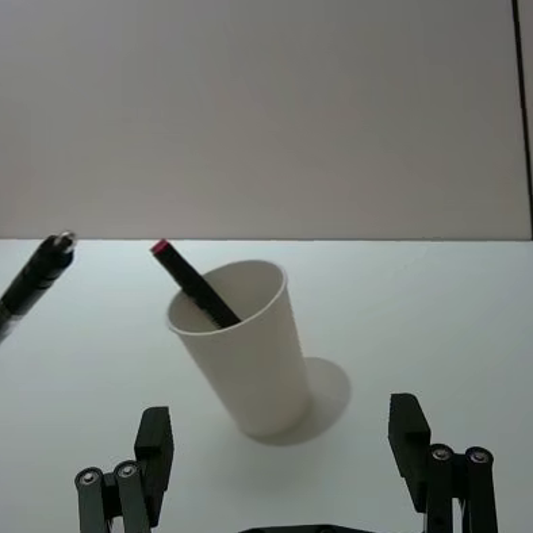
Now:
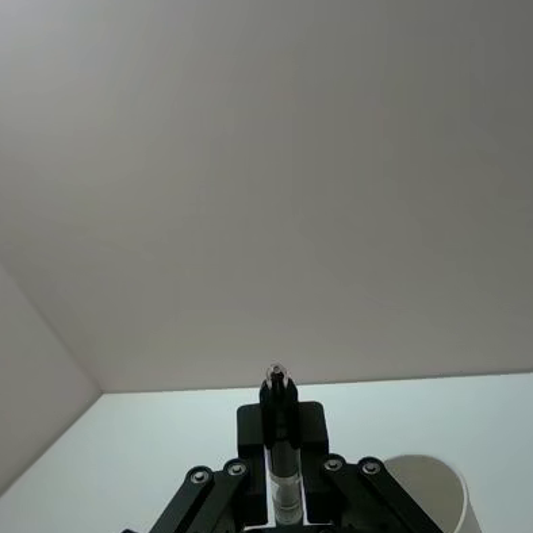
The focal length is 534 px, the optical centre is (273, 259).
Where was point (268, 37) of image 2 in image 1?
out of view
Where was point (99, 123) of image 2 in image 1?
out of view
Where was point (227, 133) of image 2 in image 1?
out of view
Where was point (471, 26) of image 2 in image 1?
out of view
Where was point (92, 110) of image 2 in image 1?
out of view
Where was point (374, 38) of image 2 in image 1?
out of view
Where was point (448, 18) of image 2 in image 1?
out of view
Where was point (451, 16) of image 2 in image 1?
out of view
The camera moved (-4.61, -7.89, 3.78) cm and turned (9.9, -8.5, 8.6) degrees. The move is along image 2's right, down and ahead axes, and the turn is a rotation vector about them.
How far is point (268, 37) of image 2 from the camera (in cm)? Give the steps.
In image 1: out of view, so can't triangulate
Depth by eye ~ 42.5 cm
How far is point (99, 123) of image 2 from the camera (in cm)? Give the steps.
In image 1: out of view, so can't triangulate
Depth by eye ~ 56.1 cm
